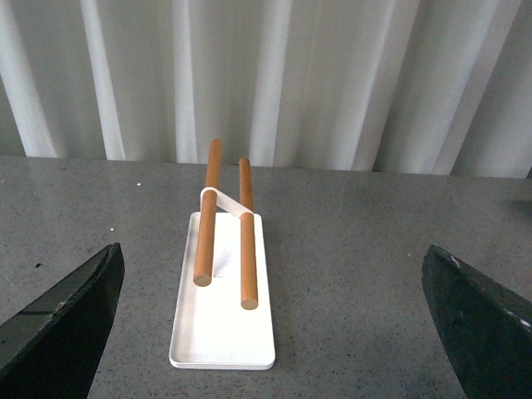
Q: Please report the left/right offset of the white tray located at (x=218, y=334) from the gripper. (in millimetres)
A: left 27 mm
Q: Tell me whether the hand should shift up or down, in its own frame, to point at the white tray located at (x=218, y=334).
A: down
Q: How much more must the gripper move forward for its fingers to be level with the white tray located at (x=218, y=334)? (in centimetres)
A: 17.9 cm
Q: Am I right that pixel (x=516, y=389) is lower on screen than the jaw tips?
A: yes
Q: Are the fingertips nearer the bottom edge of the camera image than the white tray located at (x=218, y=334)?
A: no
